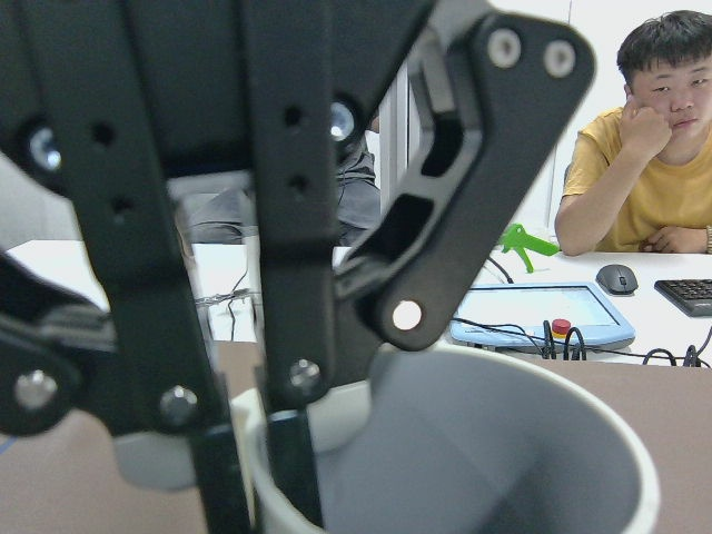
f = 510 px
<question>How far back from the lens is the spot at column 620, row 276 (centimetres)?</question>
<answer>105.4 cm</answer>
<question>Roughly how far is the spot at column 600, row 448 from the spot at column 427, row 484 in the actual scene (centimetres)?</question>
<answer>5.3 cm</answer>
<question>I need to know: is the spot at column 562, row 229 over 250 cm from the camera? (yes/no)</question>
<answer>No</answer>
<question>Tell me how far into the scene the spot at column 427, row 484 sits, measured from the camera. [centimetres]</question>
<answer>15.4 cm</answer>
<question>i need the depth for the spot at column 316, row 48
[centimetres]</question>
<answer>6.6 cm</answer>
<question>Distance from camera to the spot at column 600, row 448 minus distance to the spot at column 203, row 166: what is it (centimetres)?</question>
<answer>5.2 cm</answer>
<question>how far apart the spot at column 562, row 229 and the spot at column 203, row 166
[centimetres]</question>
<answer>127.2 cm</answer>
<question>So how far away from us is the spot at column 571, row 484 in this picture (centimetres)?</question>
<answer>13.1 cm</answer>
